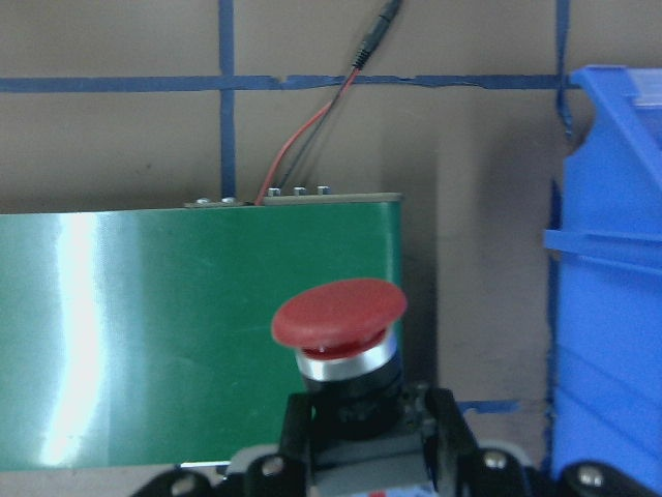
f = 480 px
> The red button at pixel (336, 320) is where the blue bin at pixel (607, 401) needs to go. Does it have to move closer to the camera or farther from the camera?
A: closer
B: farther
A
> Moving the red button at pixel (336, 320) toward the blue bin at pixel (607, 401): is that a move to the left or to the right in this view?
A: right
B: left
A
> To drag the blue bin at pixel (607, 401) across to the red button at pixel (336, 320), does it go up or down in the image?
A: up
B: down
A
